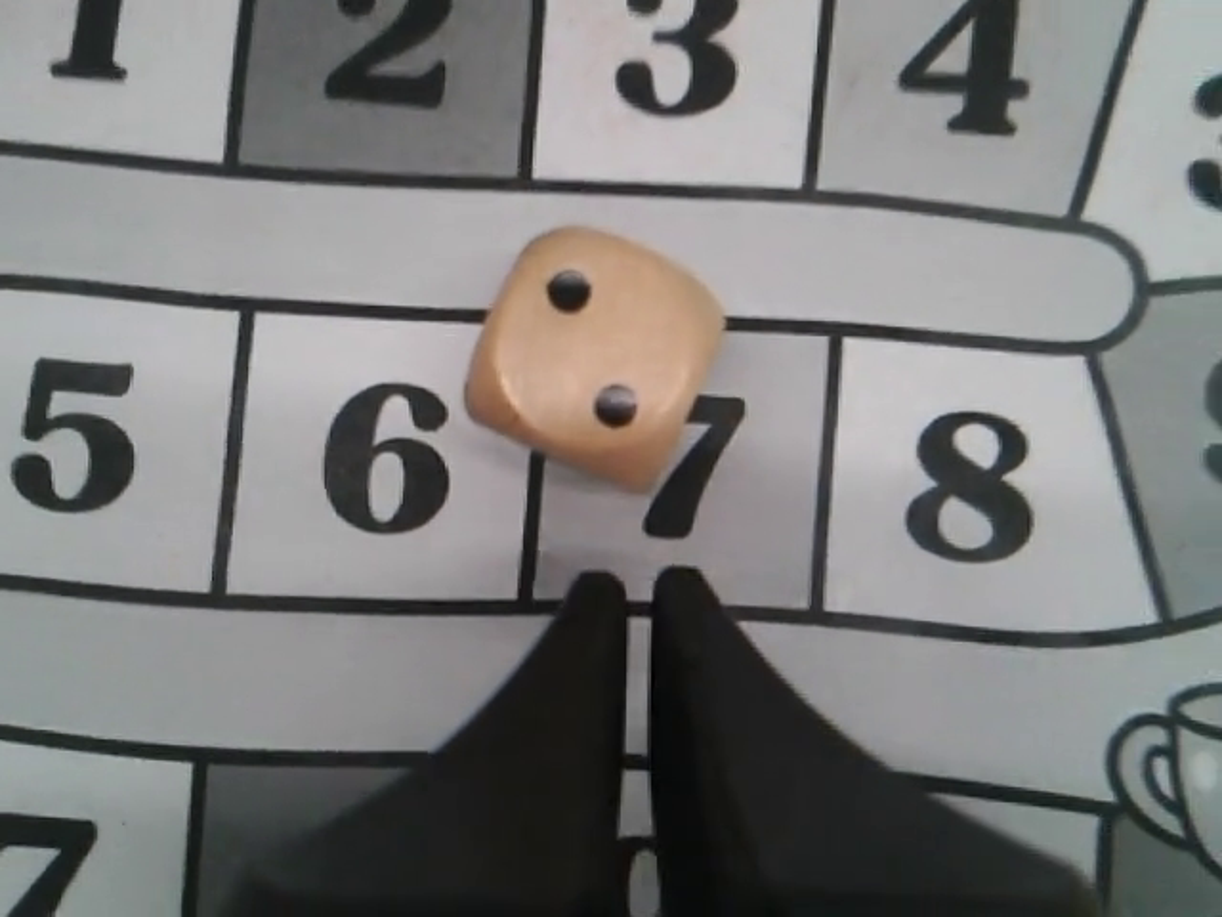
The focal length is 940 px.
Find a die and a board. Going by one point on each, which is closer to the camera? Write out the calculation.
Die: pixel (600, 339), depth ≈ 11.9 cm
Board: pixel (944, 478), depth ≈ 14.8 cm
Compare the depths: 11.9 < 14.8
Closer: die
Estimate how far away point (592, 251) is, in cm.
12.1
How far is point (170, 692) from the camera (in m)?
0.144
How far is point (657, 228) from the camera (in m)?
0.150
